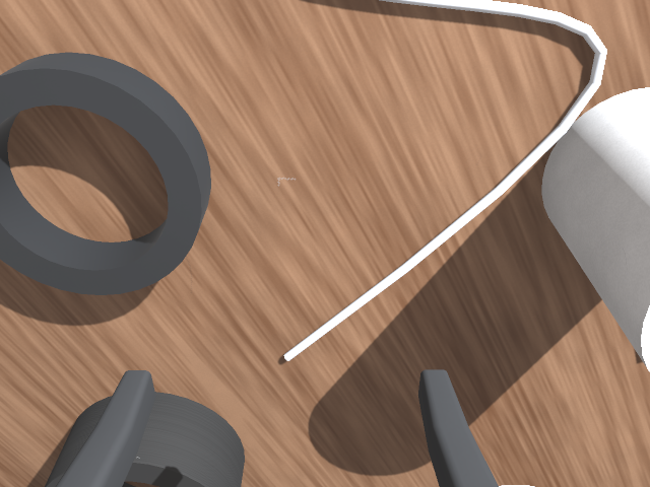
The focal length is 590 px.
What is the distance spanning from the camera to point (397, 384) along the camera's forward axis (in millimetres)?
333

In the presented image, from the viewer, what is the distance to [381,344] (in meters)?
0.32

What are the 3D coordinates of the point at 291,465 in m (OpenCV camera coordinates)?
(-0.021, 0.139, 0.370)

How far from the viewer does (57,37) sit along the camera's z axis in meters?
0.23

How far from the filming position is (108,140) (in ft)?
0.84

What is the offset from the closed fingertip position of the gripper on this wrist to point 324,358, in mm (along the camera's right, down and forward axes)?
(9, 28, 176)

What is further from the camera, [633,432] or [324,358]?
[633,432]

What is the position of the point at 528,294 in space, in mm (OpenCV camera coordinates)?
(103, 26, 300)

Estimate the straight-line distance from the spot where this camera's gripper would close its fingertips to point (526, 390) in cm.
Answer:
23.0

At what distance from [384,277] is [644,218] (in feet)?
0.43

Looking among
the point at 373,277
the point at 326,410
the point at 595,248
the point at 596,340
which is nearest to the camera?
the point at 595,248

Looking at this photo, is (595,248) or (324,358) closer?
(595,248)

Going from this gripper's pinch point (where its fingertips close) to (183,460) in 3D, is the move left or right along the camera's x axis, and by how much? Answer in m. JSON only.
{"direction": "left", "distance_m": 0.064}

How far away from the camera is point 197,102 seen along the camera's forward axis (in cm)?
24.9

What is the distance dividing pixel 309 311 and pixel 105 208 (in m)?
0.11

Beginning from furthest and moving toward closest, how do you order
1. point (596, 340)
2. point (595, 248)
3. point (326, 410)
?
point (326, 410) → point (596, 340) → point (595, 248)

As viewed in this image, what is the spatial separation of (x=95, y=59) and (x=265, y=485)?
0.28 meters

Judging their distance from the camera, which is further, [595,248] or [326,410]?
[326,410]

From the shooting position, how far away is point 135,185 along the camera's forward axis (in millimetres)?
269

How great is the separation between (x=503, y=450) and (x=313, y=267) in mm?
178

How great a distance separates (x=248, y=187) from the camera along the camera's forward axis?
269mm

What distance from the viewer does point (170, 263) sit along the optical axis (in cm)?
26.2

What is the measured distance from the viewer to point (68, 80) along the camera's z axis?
22.0 cm

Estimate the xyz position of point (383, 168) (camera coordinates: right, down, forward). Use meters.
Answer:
(0.026, -0.033, 0.264)

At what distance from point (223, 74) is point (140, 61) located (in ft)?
0.11

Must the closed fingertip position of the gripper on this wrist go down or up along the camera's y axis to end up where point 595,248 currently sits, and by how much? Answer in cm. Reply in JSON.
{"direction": "up", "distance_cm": 3.4}

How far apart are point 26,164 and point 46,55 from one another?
53 mm
